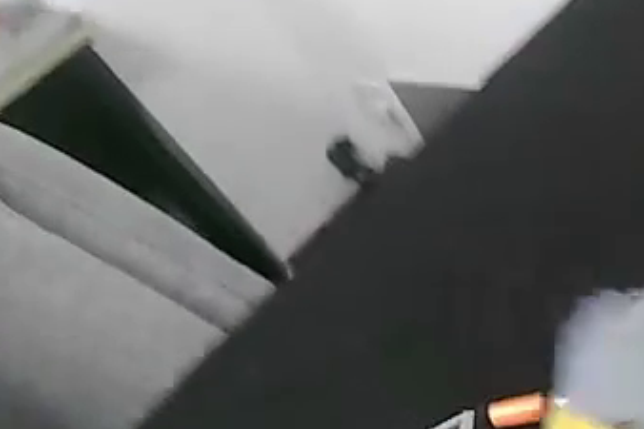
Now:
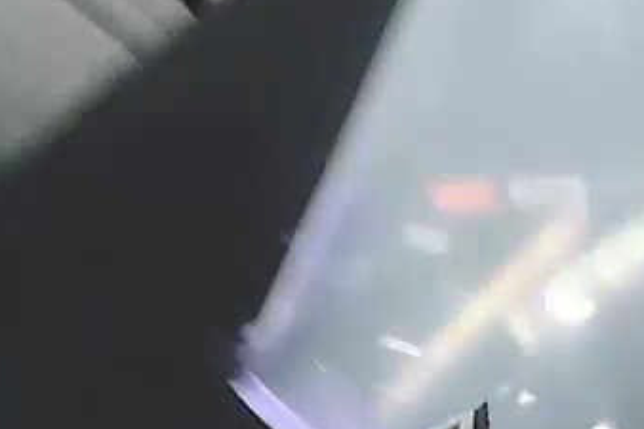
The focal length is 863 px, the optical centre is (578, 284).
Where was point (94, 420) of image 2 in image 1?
out of view
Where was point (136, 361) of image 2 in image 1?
out of view
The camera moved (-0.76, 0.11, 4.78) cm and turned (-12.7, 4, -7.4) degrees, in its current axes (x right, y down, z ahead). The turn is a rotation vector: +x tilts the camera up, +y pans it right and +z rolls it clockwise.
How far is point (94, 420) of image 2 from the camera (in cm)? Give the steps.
Same point in image 1: out of view, so can't triangulate
Depth ≈ 35.6 cm
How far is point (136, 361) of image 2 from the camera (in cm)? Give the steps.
Same point in image 1: out of view, so can't triangulate
Depth ≈ 37.0 cm
